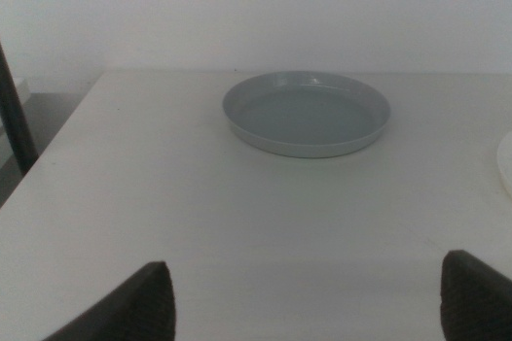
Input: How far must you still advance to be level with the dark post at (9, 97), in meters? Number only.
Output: 0.285
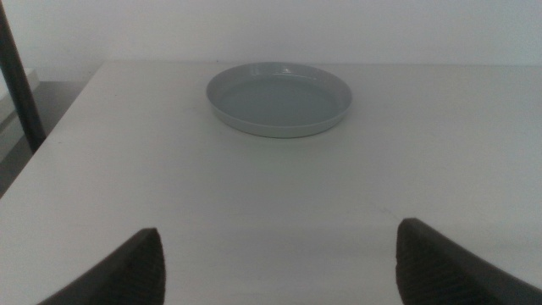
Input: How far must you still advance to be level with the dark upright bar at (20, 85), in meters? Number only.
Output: 0.285
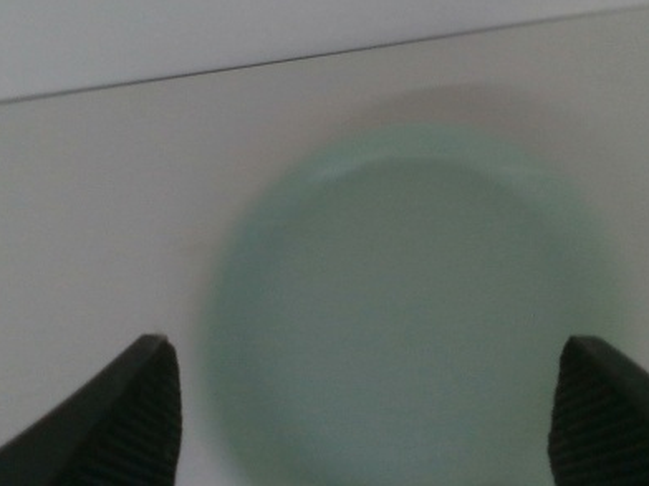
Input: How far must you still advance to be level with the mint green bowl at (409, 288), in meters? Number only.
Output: 0.220
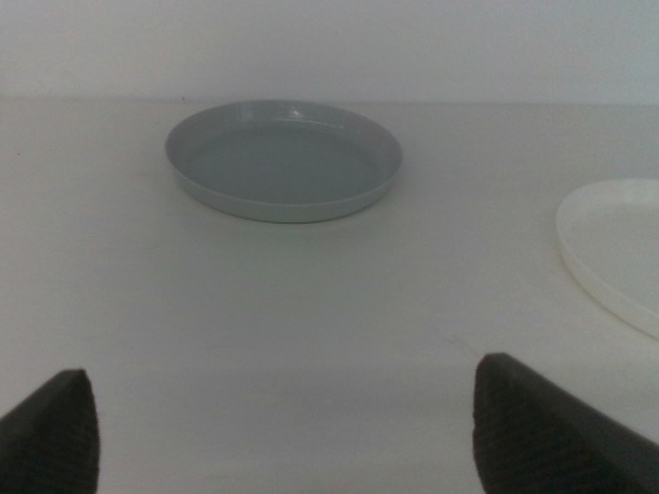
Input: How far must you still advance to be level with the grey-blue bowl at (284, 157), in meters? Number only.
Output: 0.420
